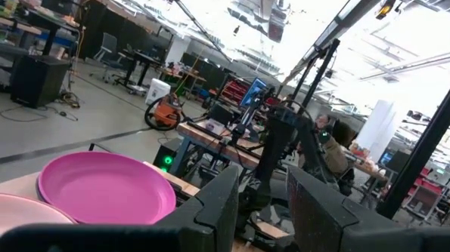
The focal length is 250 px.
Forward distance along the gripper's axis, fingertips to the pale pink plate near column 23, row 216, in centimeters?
12.2 cm from the fingertips.
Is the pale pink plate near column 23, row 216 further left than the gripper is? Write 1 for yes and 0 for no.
1
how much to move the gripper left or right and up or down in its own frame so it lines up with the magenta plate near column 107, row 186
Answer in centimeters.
In gripper coordinates, pointing the fingers straight at the magenta plate near column 107, row 186 calls for a shift of 23.8 cm left and 16.3 cm down.
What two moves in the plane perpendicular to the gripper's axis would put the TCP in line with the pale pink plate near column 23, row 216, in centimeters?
The gripper should go 25.3 cm left and 12.1 cm down.
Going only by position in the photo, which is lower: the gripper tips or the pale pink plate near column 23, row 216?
In the photo, the pale pink plate near column 23, row 216 appears lower than the gripper tips.
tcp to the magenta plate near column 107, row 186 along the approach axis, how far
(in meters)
Around 0.252 m to go.
